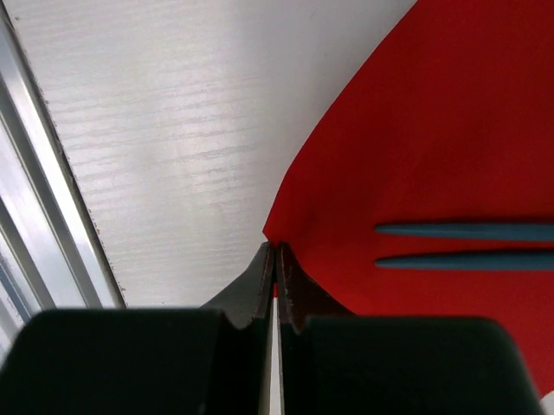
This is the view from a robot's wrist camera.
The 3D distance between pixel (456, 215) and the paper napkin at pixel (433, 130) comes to 4.0 centimetres.
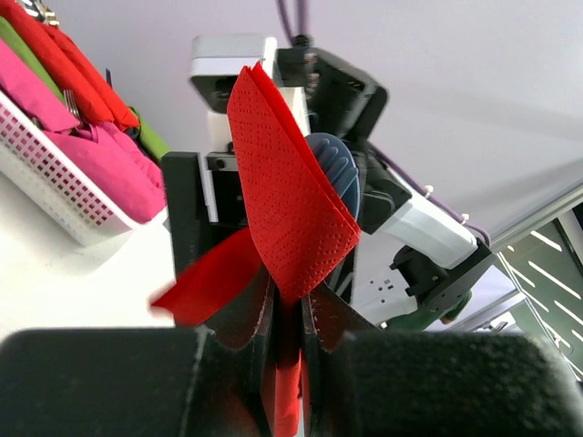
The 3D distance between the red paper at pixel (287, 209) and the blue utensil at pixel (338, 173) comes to 1.8 centimetres.
